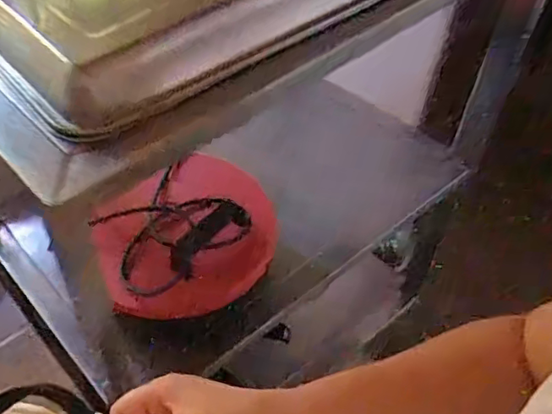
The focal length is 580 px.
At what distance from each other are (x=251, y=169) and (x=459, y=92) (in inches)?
11.36

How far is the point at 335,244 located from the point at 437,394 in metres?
0.481

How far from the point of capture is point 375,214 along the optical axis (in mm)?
878

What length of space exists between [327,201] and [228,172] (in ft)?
0.506

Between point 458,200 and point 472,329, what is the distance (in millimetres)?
441

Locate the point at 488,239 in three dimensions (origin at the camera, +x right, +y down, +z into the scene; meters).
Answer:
(0.287, 0.047, 0.878)

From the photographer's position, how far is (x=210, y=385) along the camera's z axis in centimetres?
37.7

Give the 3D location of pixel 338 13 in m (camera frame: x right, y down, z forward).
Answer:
(0.053, -0.177, 0.556)

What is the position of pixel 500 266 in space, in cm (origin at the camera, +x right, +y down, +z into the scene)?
(30.6, 8.6, 88.8)

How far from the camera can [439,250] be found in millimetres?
881

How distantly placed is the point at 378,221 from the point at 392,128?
13.6 centimetres

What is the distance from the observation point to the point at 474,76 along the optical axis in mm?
817

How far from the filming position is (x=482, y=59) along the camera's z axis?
793 mm

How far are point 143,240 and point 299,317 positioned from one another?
0.905 feet

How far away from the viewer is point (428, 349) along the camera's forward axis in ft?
1.461

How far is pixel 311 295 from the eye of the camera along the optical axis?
86.0 centimetres

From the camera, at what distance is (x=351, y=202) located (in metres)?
0.869

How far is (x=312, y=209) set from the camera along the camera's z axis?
34.05 inches
